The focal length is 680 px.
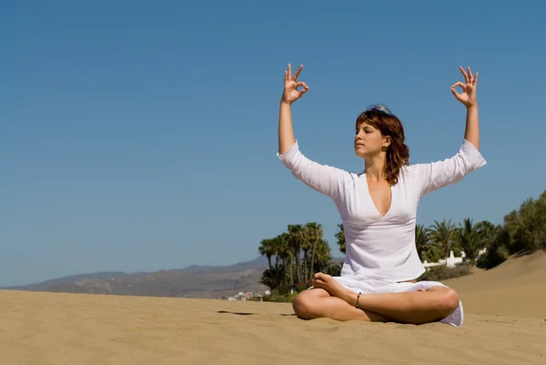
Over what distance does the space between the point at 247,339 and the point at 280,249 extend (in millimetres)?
60680

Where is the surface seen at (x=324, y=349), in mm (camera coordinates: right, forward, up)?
(296, 3932, -963)

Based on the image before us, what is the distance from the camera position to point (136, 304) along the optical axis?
9211mm

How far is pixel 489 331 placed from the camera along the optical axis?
531 centimetres

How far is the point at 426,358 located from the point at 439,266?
3816cm

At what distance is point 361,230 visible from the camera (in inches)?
209

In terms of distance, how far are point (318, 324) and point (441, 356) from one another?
1311 mm

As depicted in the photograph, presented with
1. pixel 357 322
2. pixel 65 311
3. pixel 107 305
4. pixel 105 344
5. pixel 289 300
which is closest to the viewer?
pixel 105 344

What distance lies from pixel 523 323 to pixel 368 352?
12.1ft

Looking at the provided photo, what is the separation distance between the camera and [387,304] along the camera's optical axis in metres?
5.11

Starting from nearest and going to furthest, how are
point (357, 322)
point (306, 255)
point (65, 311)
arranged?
point (357, 322) → point (65, 311) → point (306, 255)

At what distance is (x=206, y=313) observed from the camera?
7012 millimetres

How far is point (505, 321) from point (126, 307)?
4.43 meters

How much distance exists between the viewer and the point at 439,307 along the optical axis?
5141 millimetres

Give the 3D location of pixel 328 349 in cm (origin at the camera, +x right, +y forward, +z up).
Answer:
(32, 396, -96)

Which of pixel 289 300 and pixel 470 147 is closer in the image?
pixel 470 147

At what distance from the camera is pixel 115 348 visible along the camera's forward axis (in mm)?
4012

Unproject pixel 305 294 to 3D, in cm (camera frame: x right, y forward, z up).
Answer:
(26, 540, -88)

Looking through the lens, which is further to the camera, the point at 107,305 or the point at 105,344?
the point at 107,305

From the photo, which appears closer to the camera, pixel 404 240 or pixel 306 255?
pixel 404 240

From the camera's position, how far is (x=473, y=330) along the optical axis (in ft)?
16.9

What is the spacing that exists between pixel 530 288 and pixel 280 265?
169 feet

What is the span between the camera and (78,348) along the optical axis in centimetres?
406
